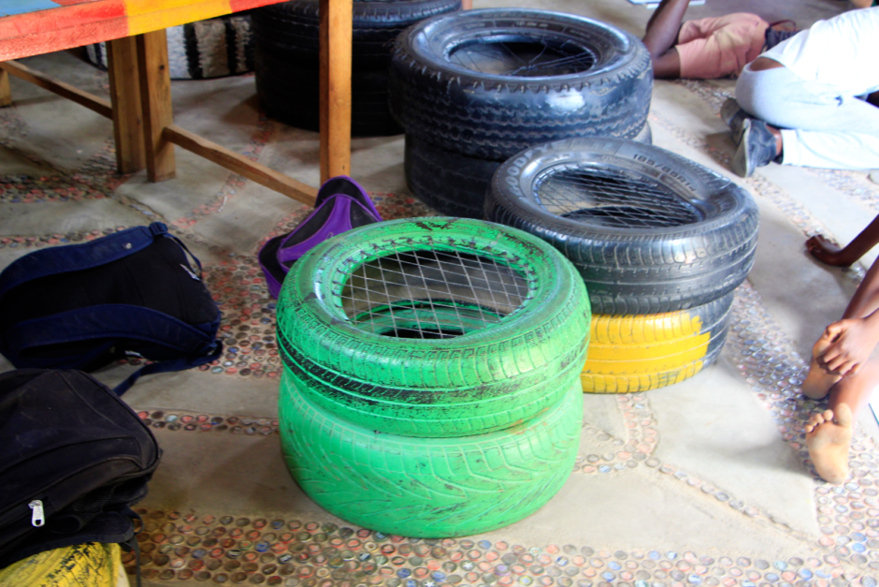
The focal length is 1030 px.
[request] I want to know how far the sneaker near (754, 147) is from the camera.
[1] 5.12 metres
[2] 3.23 metres
[reply] [2] 3.23 metres
[request] Please report the distance between the lens and the green painted tire near (435, 367).
[1] 1.72 metres
[2] 1.03 metres
[3] 0.36 metres
[4] 0.61 metres
[reply] [1] 1.72 metres
[request] Give me the range from the camera to the spot at (455, 405).
[1] 1.75 metres
[2] 1.02 metres
[reply] [1] 1.75 metres
